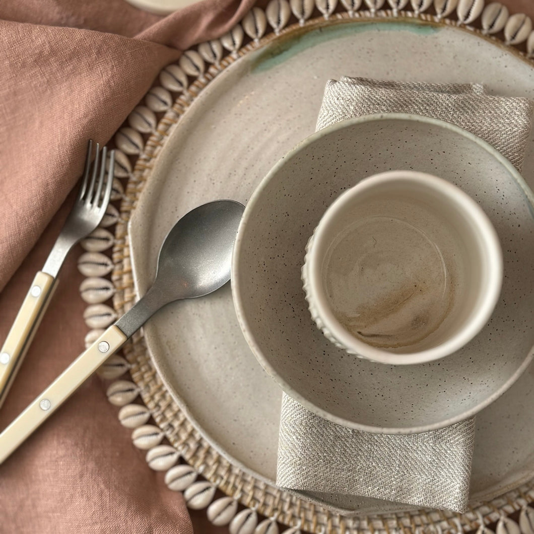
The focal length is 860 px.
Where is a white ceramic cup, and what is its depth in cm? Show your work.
Position in the image: (403, 269)
Edges: (309, 303), (496, 234)
Apparent size = sqrt((496 - 309)**2 + (303 - 234)**2) = 199 px
Physical size ~ 8.3 cm
Distance = focal length * physical size / apparent size = 860 * 8.3 / 199 = 35.9 cm
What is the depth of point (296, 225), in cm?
35.6
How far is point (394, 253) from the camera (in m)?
0.363
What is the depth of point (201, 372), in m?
0.415
